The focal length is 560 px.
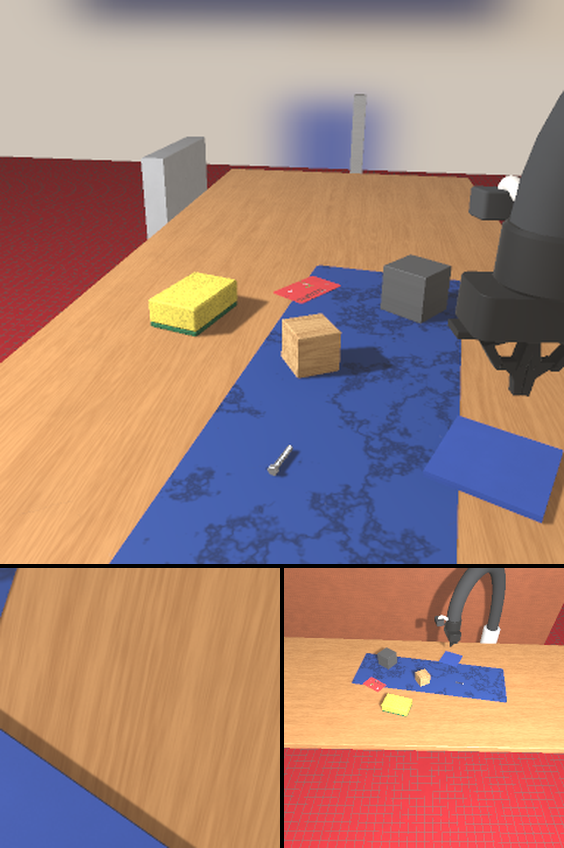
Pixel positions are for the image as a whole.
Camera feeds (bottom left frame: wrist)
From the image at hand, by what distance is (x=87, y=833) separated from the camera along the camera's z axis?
0.598 feet

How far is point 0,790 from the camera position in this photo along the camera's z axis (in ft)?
0.575

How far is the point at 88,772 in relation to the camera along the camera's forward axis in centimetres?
18.7

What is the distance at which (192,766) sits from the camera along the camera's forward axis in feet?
0.639
